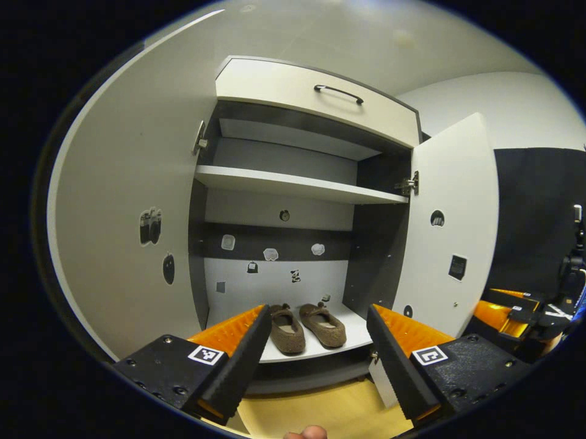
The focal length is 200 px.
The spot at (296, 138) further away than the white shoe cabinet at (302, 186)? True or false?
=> True
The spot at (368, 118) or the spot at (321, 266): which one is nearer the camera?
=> The spot at (368, 118)
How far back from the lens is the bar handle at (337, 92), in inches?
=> 14 inches
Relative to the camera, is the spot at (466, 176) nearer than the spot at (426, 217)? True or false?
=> True
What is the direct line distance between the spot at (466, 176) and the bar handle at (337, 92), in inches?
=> 14 inches
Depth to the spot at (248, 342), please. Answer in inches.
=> 4 inches
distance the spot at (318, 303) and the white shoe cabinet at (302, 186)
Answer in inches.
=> 19 inches
